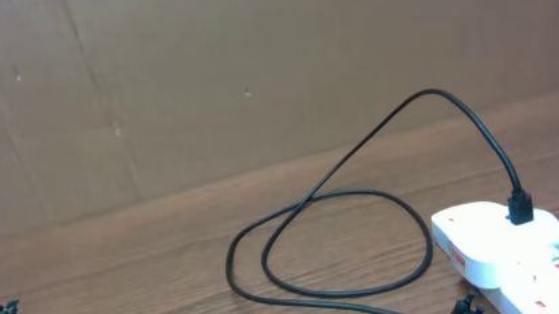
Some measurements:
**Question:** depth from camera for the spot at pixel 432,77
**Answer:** 64.3 cm

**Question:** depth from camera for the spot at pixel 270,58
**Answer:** 59.8 cm

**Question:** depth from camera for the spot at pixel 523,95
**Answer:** 66.7 cm

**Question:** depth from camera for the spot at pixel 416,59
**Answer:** 63.0 cm

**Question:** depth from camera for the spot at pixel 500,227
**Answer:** 32.7 cm

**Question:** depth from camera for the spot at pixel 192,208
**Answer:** 57.9 cm

